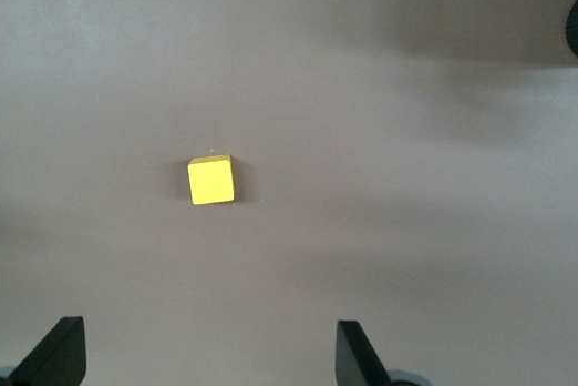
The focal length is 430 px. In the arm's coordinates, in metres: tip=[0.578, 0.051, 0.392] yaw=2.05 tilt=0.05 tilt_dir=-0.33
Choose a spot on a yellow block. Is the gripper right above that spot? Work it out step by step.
Yellow block: pixel (209, 172)
Where the gripper would land: (243, 174)
Offset right in the image ≈ -0.039 m
Offset up in the image ≈ 0.010 m
Image right, in the arm's axes = (cos(yaw), sin(yaw)) = (cos(2.05), sin(2.05)) = (-0.461, 0.887)
Image up, in the arm's axes = (-sin(yaw), cos(yaw)) = (-0.887, -0.461)
Move = offset right · image right + offset up · image up = -0.039 · (-0.461, 0.887) + 0.010 · (-0.887, -0.461) = (0.009, -0.039) m
New position = tip + move = (0.578, 0.051) + (0.009, -0.039) = (0.587, 0.012) m
Distance to move = √(0.009² + (-0.039)²) = 0.040 m
Lined up (within 0.02 m)? 0.040 ≥ 0.02, so no
